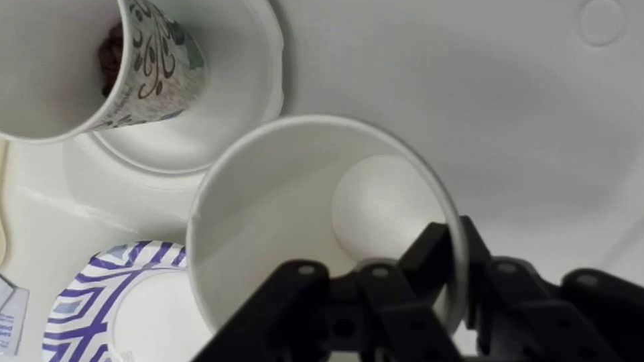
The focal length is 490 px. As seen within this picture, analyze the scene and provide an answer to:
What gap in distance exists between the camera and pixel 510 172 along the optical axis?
11.67 inches

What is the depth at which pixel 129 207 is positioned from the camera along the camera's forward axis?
0.342m

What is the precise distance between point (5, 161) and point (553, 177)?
0.363 m

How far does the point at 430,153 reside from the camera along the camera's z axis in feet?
0.997

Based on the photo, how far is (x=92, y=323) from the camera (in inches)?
13.44

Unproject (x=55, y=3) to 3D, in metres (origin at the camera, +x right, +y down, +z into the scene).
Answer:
(-0.135, -0.090, 0.263)

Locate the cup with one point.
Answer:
[265, 216]

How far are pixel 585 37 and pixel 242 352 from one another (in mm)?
277

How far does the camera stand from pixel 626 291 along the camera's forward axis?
0.111 metres

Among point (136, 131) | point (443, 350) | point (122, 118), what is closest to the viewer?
point (443, 350)

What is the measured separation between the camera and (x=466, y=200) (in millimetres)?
303

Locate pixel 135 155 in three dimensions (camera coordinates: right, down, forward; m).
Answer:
(-0.120, -0.017, 0.329)

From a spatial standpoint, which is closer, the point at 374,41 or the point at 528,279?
the point at 528,279

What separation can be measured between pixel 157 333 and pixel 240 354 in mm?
281

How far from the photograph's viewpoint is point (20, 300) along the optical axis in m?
0.364

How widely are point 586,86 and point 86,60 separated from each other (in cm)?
29.6

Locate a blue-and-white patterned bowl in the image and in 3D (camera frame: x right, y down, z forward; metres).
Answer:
[80, 324], at (-0.158, 0.095, 0.334)

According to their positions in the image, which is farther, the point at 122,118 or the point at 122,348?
the point at 122,348

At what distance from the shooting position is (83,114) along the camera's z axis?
0.935 ft
